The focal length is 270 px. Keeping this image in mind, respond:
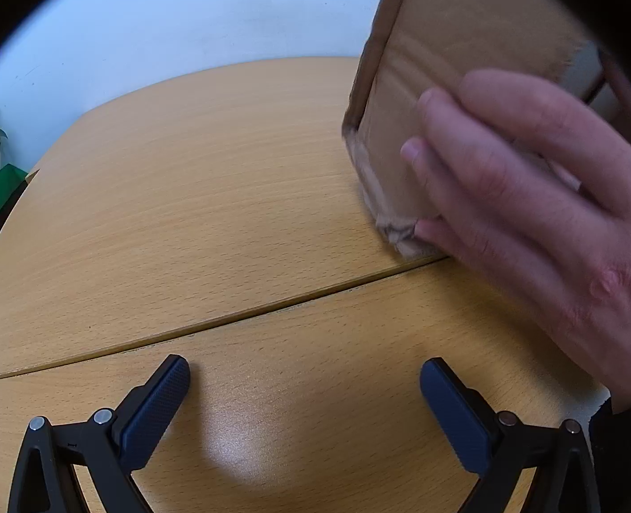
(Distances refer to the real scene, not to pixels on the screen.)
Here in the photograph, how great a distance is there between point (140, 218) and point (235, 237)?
0.242 ft

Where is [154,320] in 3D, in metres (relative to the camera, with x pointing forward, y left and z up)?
(0.117, 0.080, -0.030)

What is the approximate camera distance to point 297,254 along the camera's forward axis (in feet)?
0.487

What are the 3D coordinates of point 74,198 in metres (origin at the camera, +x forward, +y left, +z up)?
(0.172, 0.216, 0.058)

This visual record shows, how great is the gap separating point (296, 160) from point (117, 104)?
43.6 cm

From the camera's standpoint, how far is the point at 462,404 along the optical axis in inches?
2.71

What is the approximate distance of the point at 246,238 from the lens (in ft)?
0.501

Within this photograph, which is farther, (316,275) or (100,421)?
(316,275)

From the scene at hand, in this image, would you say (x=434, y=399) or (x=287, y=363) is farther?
(x=287, y=363)

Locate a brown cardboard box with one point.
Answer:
(449, 80)

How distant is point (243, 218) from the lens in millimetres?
162

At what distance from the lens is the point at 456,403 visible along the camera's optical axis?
0.073m

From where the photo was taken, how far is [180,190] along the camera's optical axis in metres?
0.174

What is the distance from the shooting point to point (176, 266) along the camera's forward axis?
0.447 ft

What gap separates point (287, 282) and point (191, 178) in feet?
0.376

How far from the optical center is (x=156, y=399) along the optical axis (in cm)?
7.4

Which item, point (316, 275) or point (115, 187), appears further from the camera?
point (115, 187)

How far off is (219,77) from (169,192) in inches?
12.39
